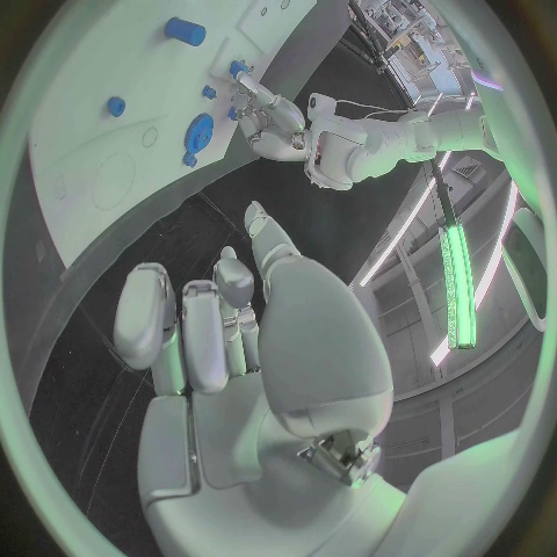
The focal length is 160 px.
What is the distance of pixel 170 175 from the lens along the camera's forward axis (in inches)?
8.72

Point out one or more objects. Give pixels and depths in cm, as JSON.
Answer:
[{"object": "dark counter", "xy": [151, 244], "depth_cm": 56.2}]

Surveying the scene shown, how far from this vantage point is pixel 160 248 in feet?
1.97

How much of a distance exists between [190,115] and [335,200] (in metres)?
1.10

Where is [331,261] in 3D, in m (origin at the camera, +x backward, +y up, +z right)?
(-1.277, 0.113, 0.496)

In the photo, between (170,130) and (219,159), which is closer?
(170,130)

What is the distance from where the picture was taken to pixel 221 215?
33.31 inches

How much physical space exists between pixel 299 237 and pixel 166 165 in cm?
105.7

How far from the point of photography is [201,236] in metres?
0.76

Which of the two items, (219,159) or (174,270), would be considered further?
(174,270)

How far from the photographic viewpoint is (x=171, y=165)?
20.6cm

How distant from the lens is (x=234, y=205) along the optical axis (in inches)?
36.00

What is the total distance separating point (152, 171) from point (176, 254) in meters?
0.57

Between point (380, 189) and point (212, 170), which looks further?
point (380, 189)

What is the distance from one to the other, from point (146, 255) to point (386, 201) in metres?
1.65

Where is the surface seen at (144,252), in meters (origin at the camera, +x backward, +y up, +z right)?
(-0.538, 0.089, -0.554)

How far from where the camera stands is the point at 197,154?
0.26 meters

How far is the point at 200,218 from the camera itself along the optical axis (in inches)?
29.58
